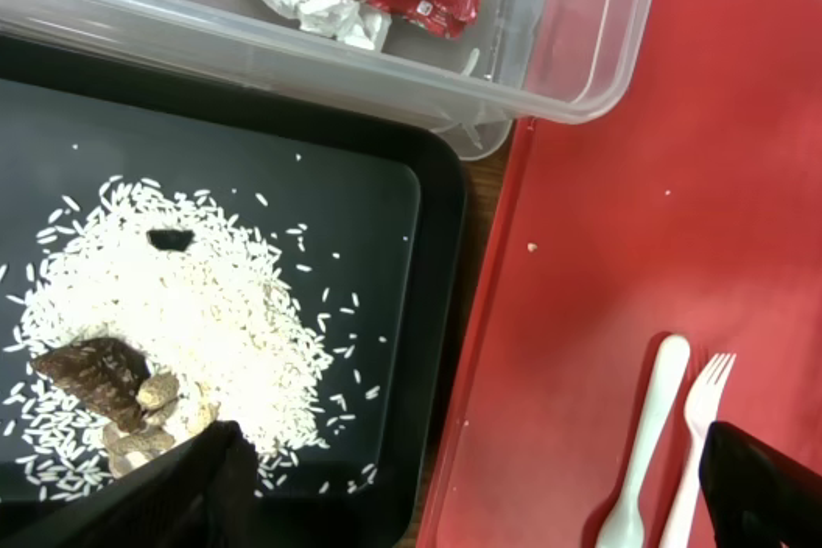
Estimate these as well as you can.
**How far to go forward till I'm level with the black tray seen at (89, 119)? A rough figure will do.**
0.13m

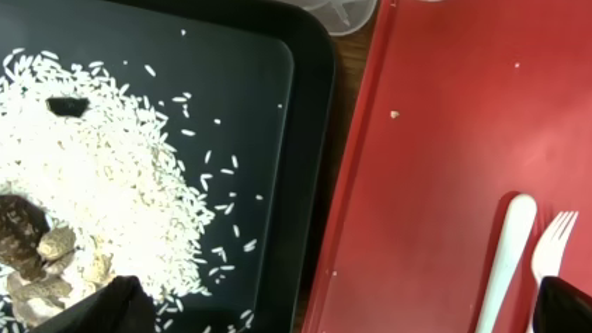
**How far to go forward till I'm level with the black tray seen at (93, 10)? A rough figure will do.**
0.14m

